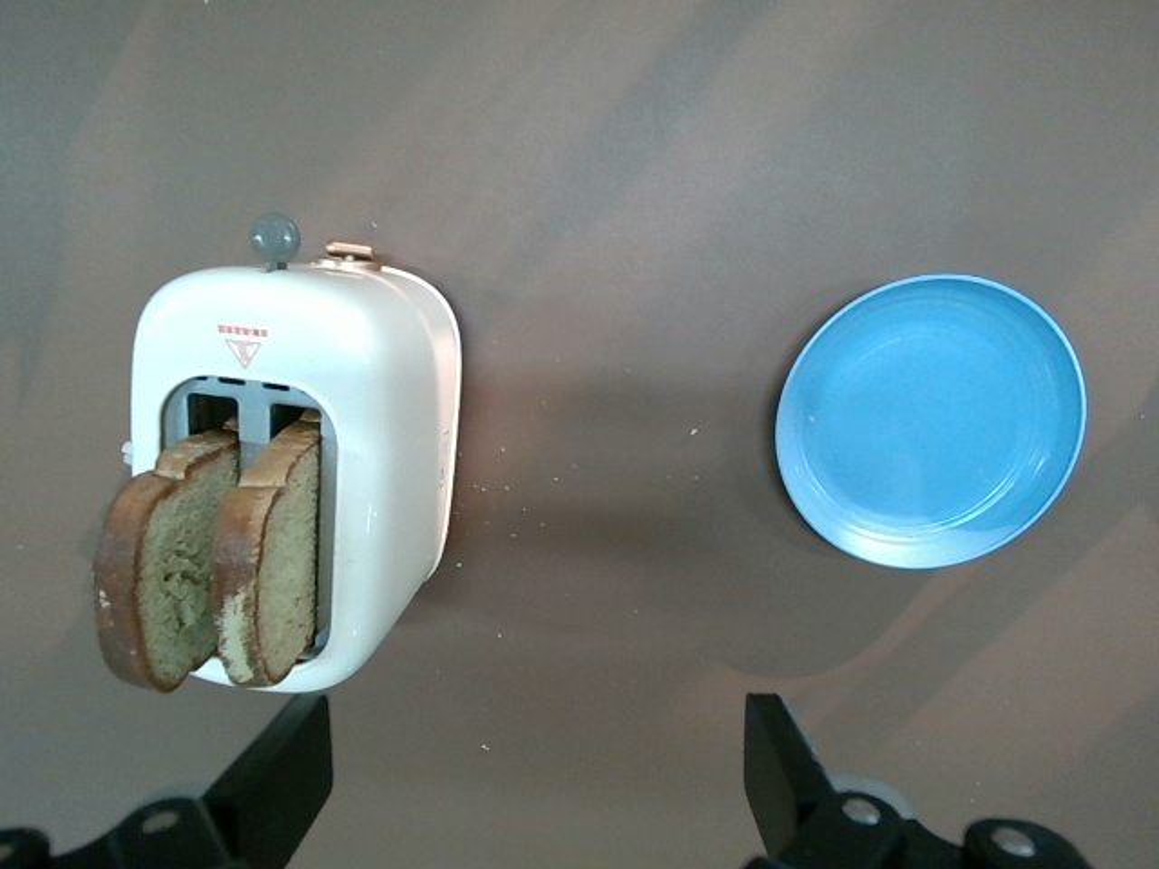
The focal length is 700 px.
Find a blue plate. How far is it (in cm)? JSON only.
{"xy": [931, 415], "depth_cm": 47.9}
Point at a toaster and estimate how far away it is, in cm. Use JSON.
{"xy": [344, 335], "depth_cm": 33.0}
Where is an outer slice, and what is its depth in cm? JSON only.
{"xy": [151, 565], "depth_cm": 29.3}
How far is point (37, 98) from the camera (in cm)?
46.2
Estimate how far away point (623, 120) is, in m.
0.448
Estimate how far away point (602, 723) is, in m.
0.556
